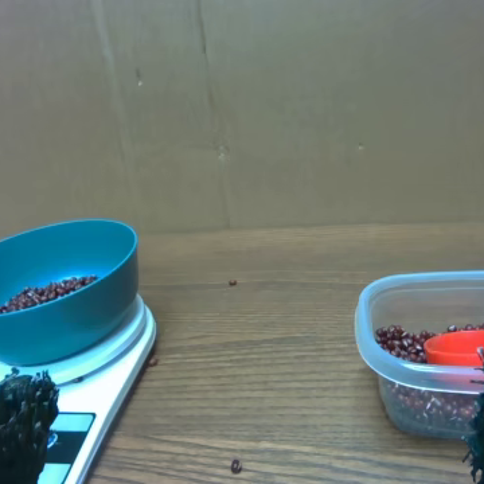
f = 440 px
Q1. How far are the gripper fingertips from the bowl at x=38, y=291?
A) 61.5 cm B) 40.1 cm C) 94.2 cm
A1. B

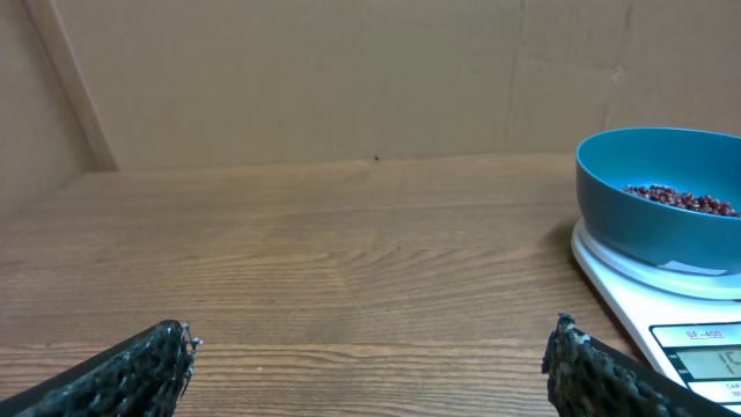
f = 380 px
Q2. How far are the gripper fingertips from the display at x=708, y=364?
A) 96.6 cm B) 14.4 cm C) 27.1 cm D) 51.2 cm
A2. C

